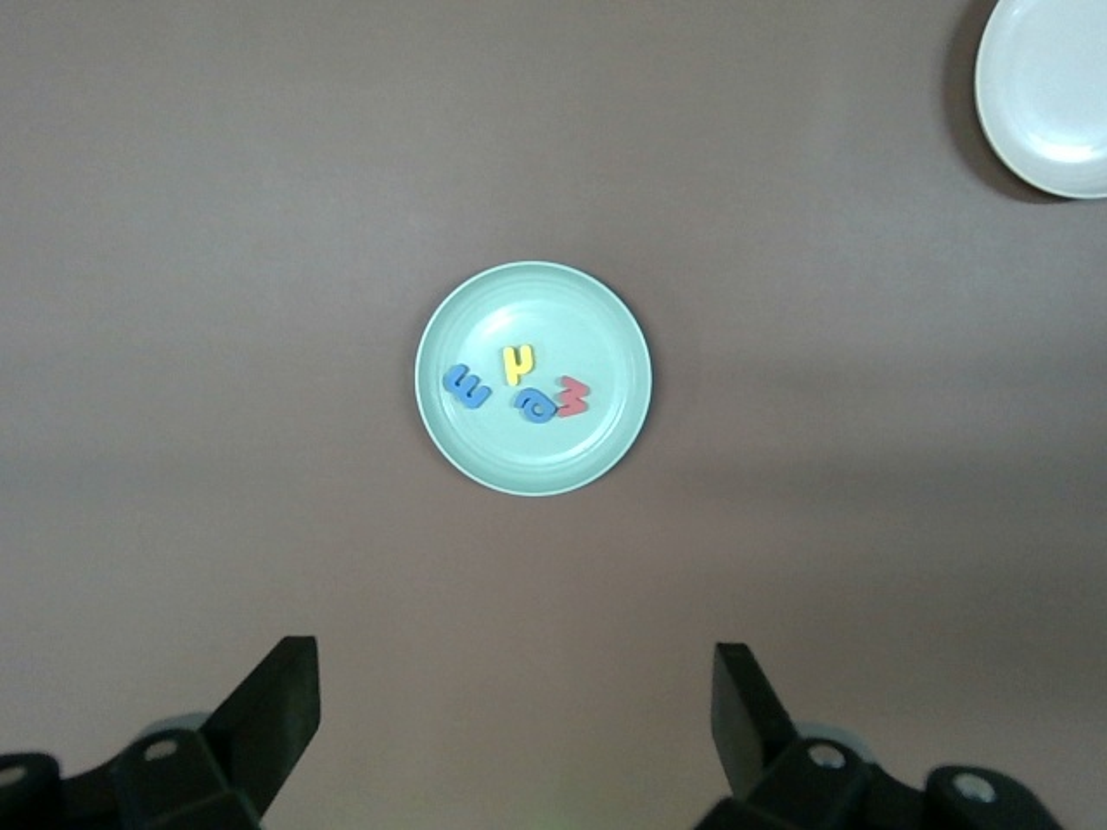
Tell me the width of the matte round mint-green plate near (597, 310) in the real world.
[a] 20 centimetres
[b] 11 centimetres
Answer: a
